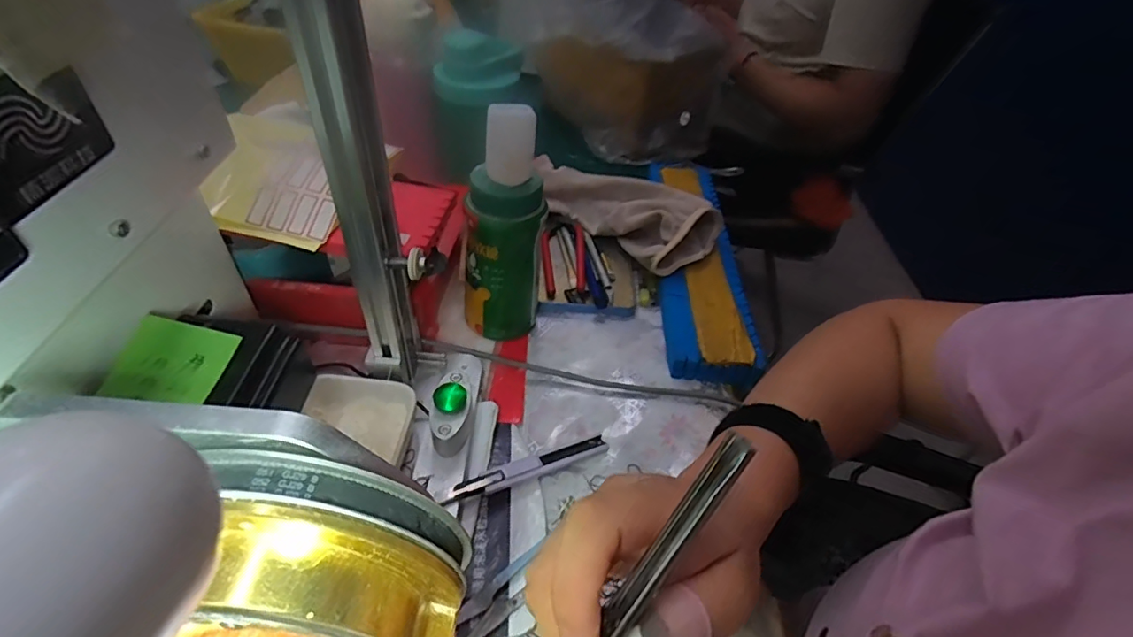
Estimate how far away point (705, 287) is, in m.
0.552
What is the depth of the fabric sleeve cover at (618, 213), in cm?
59.5
